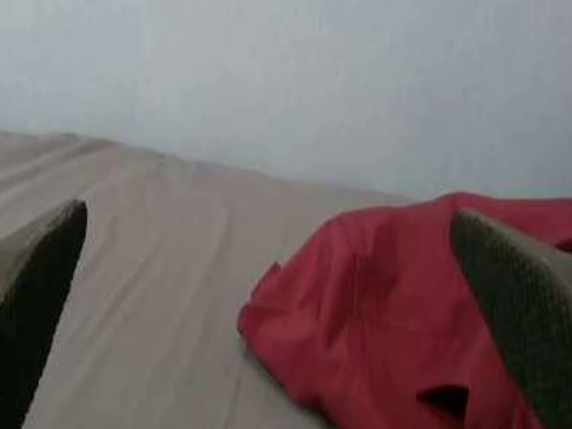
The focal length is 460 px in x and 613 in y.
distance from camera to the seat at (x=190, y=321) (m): 0.427
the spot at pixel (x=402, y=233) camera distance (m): 0.427
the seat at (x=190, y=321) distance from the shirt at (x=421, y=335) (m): 0.200
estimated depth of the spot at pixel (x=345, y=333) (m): 0.368
